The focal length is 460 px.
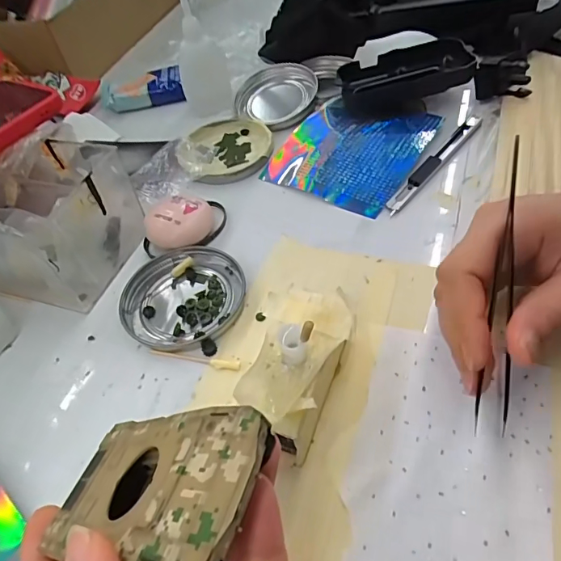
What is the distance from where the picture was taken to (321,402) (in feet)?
0.796

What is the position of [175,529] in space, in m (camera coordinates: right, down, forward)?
(-0.027, 0.064, 0.119)

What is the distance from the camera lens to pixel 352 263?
304mm

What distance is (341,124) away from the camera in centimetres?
39.1

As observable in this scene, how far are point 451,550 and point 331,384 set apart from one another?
0.091 m

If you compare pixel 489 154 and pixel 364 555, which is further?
pixel 489 154

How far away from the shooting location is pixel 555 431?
218mm

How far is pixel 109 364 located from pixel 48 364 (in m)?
0.041

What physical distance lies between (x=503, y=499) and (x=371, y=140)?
10.56 inches

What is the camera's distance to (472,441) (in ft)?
0.721

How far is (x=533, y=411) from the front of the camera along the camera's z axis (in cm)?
22.5

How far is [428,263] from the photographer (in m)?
0.298

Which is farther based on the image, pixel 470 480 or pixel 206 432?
pixel 470 480

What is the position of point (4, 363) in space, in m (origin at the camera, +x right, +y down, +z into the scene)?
(-0.173, 0.052, 0.288)

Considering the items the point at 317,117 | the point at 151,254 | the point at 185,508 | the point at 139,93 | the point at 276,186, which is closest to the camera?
the point at 185,508

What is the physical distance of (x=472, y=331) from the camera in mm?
200

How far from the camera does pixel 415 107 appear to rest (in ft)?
1.313

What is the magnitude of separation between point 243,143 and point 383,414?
0.271 metres

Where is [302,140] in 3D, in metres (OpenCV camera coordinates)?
(0.019, -0.117, 0.385)

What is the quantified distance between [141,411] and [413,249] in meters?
0.196

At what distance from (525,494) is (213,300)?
0.640 ft

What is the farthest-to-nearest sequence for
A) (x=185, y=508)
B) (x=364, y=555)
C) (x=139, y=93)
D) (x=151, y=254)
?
1. (x=139, y=93)
2. (x=151, y=254)
3. (x=364, y=555)
4. (x=185, y=508)

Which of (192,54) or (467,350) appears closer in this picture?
(467,350)
